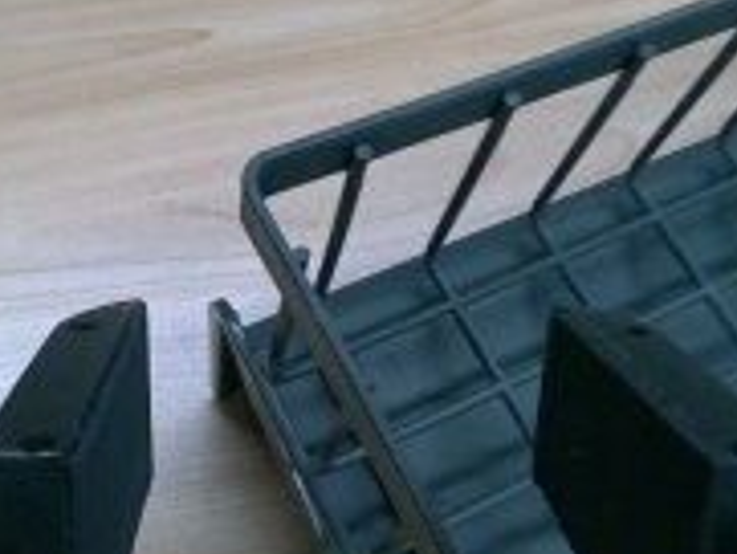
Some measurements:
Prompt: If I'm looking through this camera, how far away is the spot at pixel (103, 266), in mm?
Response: 228

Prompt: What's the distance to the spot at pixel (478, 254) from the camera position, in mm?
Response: 251

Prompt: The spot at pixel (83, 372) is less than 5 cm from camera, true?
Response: No.

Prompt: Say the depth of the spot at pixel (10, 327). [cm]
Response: 21.5

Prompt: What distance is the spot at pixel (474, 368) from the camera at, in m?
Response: 0.235

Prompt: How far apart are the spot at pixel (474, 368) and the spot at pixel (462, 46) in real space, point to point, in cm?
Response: 10.8

